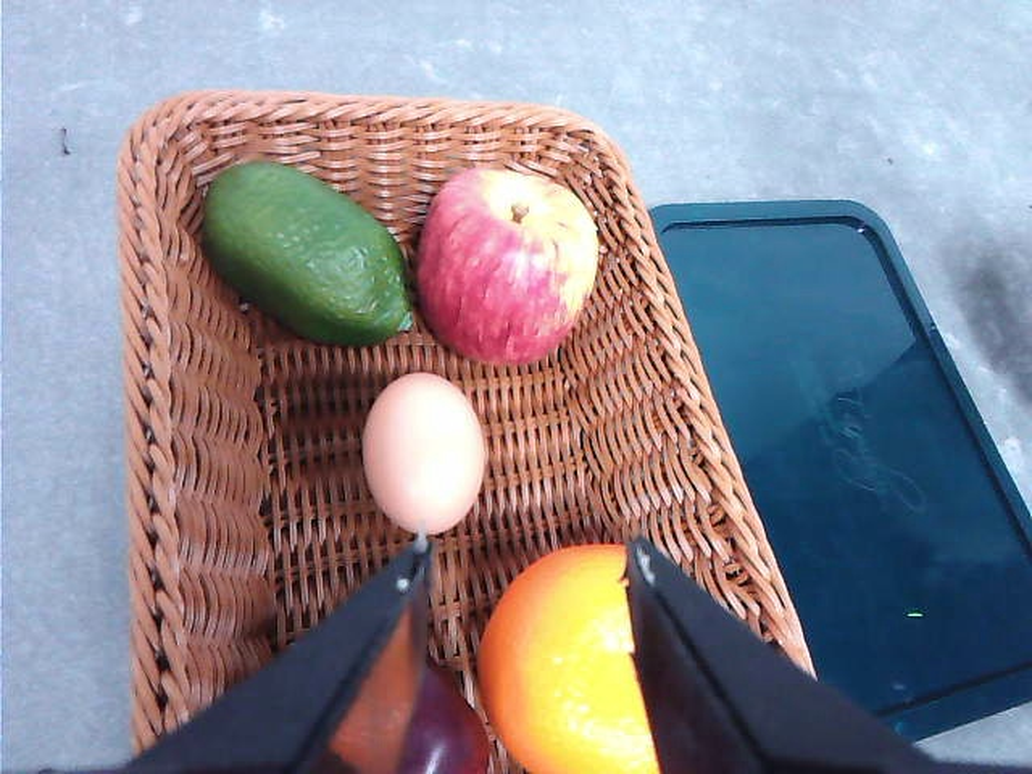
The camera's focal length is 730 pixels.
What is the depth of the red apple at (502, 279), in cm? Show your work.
Physical span ≈ 7.4 cm
Edge pixels: (487, 359), (524, 174)
Span in the image = √((524 - 487)² + (359 - 174)²) = 189 px
Depth = focal length × physical span / span in the image = 730 × 7.4 / 189 = 28.6 cm
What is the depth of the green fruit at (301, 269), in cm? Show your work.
Physical span ≈ 5.3 cm
Edge pixels: (271, 315), (348, 199)
Span in the image = √((348 - 271)² + (315 - 199)²) = 139 px
Depth = focal length × physical span / span in the image = 730 × 5.3 / 139 = 27.8 cm
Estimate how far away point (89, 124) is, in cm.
33.1
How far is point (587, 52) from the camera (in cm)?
44.8
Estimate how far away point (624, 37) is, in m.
0.46
